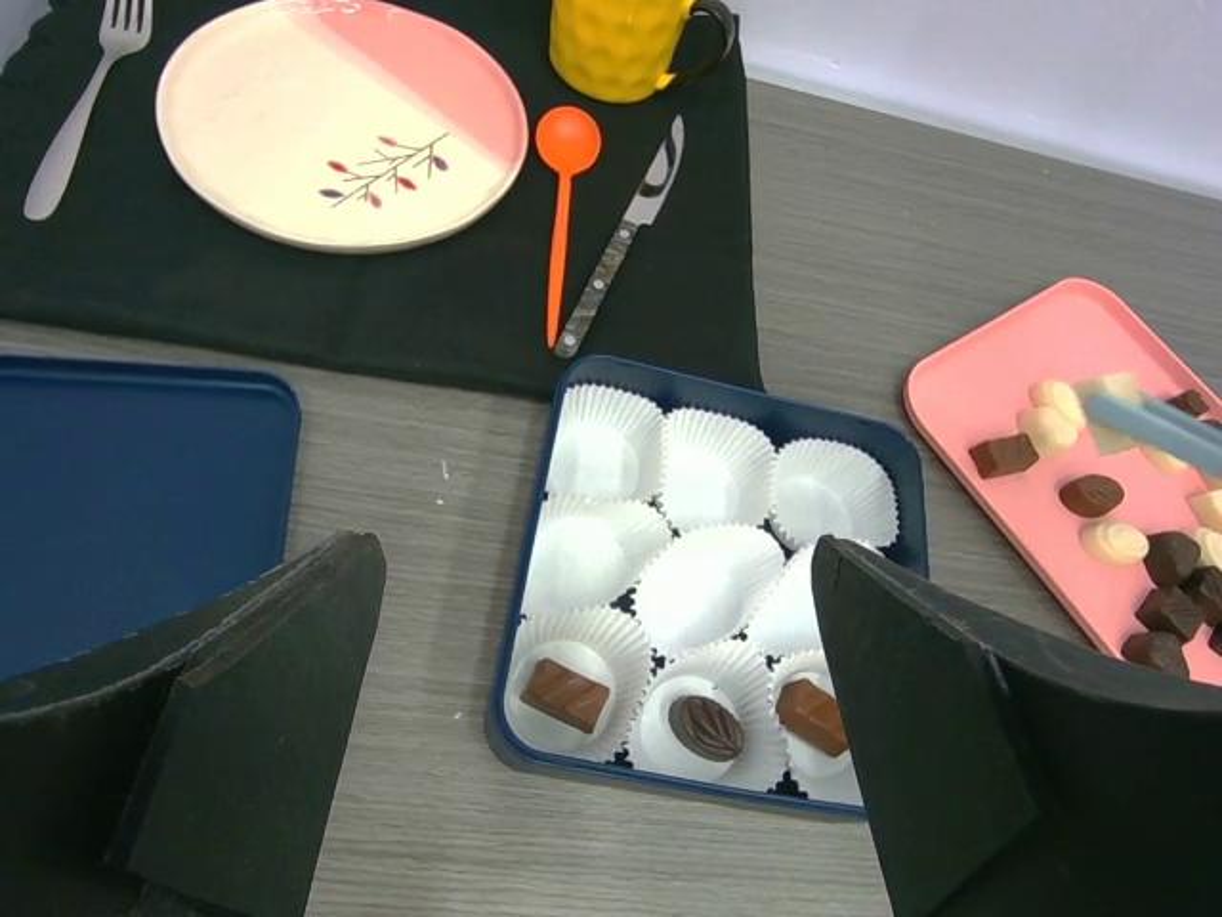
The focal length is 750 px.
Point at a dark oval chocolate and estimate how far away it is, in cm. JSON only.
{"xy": [707, 726], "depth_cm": 33.0}
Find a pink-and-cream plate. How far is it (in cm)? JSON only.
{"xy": [340, 125], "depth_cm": 44.1}
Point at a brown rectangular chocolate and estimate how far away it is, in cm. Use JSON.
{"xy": [558, 692], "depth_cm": 32.3}
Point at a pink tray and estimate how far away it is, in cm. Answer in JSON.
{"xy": [1075, 333], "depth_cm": 51.0}
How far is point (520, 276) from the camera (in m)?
0.42
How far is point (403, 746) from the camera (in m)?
0.32
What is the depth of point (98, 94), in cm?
42.0
